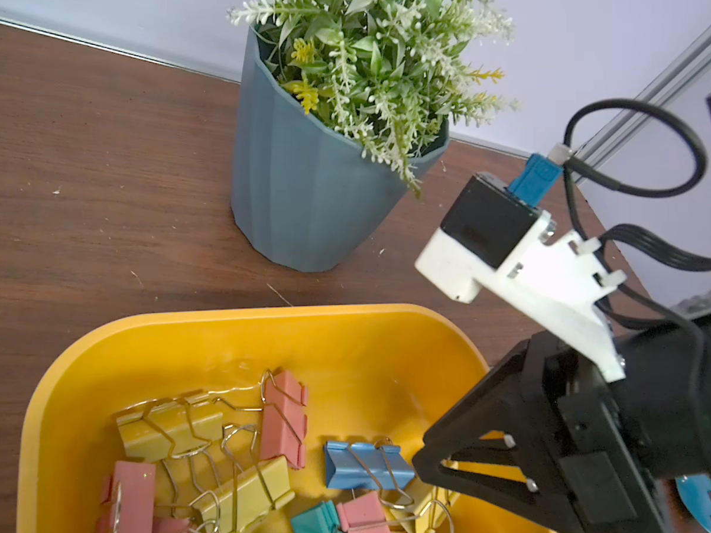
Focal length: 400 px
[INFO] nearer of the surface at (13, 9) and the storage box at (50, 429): storage box at (50, 429)
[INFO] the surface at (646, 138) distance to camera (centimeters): 64.4
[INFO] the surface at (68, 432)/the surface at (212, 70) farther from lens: surface at (212, 70)
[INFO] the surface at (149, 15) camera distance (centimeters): 37.9
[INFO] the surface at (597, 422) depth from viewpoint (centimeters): 14.9
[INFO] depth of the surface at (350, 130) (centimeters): 21.7
